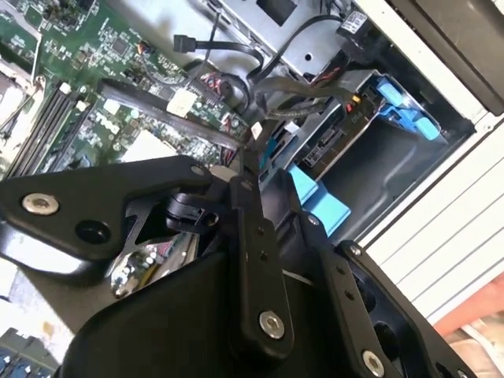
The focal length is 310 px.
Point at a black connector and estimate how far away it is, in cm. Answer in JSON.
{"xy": [184, 45], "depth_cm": 26.6}
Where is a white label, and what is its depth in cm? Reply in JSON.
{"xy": [356, 20], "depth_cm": 18.4}
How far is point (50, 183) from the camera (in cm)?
7.2
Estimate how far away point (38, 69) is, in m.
0.299
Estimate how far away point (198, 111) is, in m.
0.315
